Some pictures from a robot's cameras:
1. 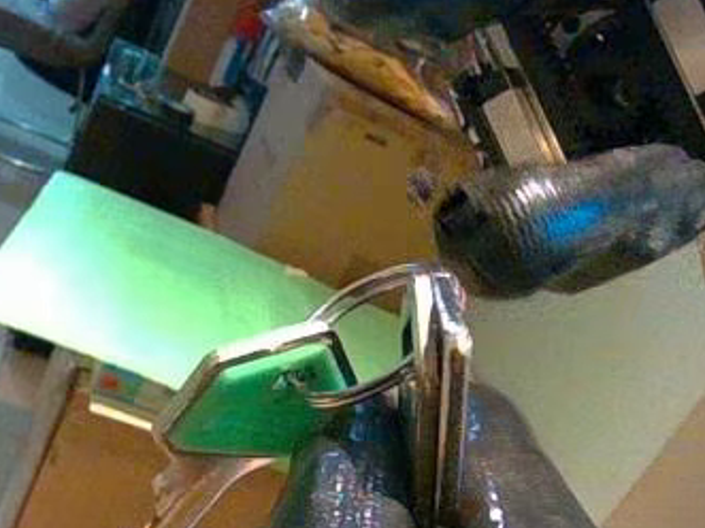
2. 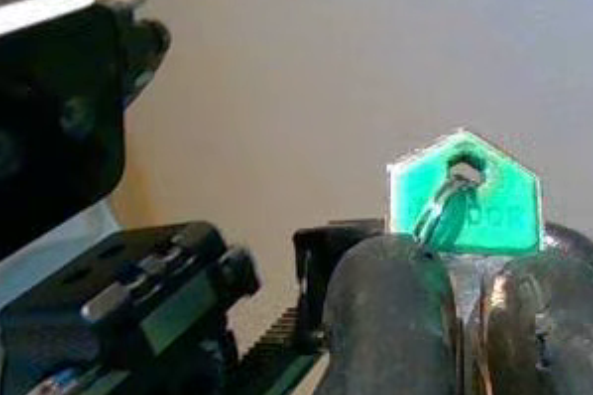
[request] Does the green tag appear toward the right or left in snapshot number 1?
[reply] left
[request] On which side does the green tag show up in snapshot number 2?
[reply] right
